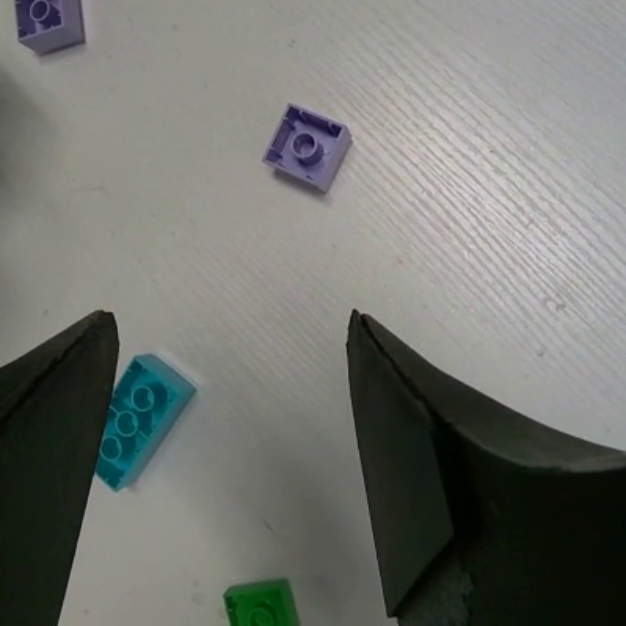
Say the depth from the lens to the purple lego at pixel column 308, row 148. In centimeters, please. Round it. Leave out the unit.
31

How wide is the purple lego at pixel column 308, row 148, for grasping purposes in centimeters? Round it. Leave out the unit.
4

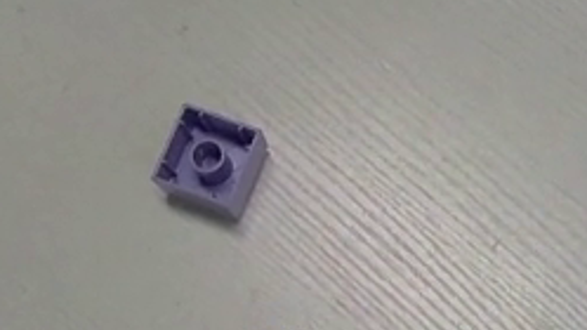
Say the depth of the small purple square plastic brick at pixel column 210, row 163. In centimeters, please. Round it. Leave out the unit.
35

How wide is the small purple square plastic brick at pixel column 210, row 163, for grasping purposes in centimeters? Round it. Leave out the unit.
4

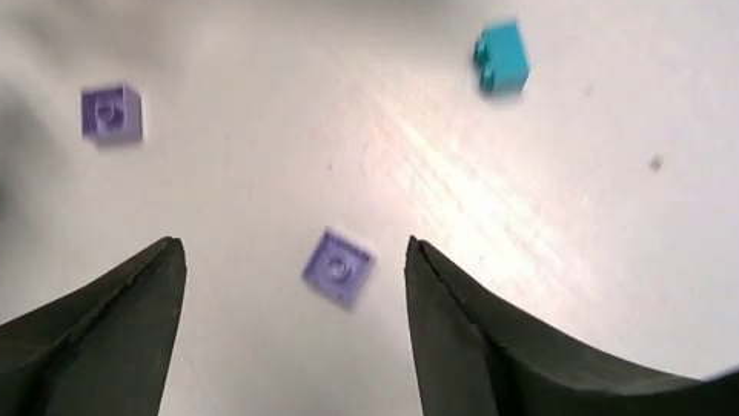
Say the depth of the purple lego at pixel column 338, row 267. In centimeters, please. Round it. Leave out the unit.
35

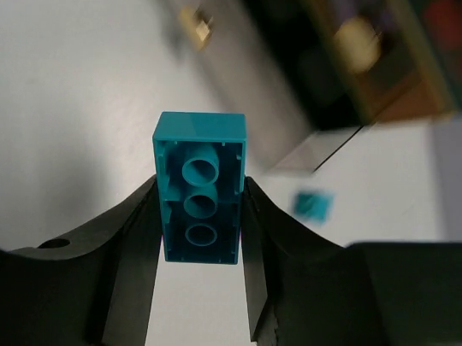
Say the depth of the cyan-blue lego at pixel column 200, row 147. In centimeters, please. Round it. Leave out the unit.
12

